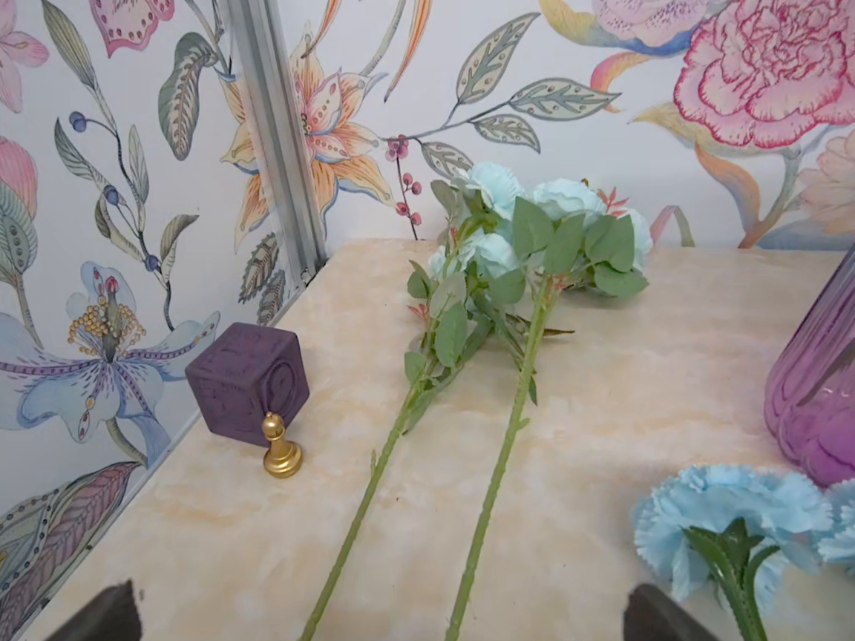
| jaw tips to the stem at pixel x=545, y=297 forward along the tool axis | 259 mm |
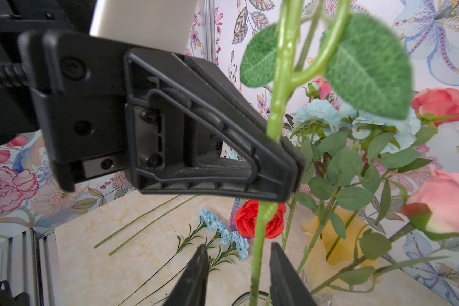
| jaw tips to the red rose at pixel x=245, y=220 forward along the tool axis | 148 mm |
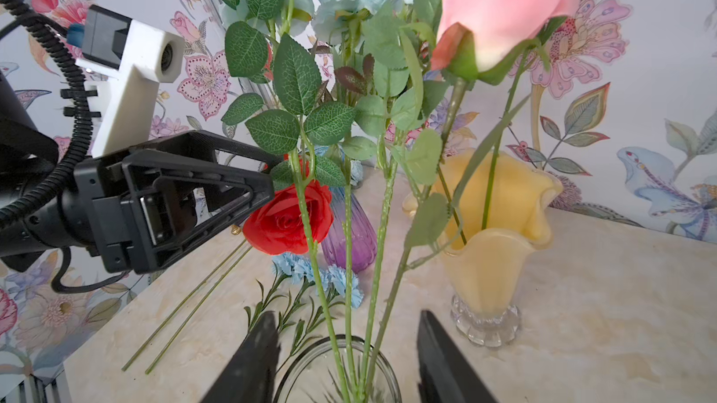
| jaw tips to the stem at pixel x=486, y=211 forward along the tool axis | 240 mm |
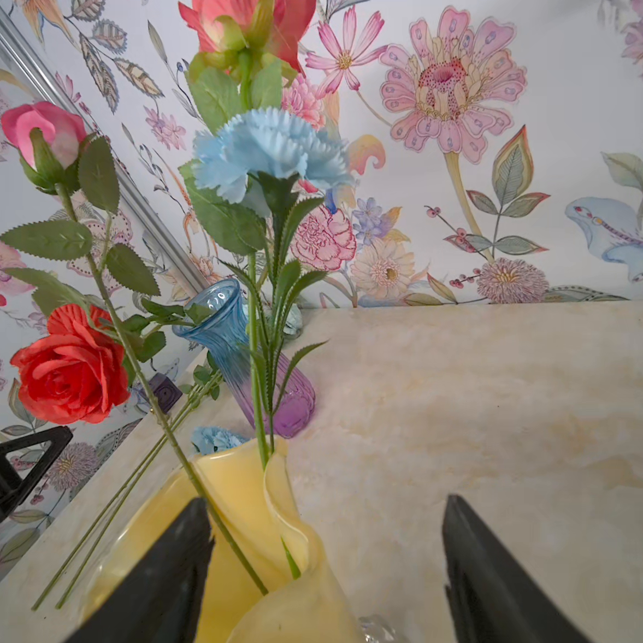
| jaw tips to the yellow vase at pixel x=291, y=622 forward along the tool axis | 21 mm |
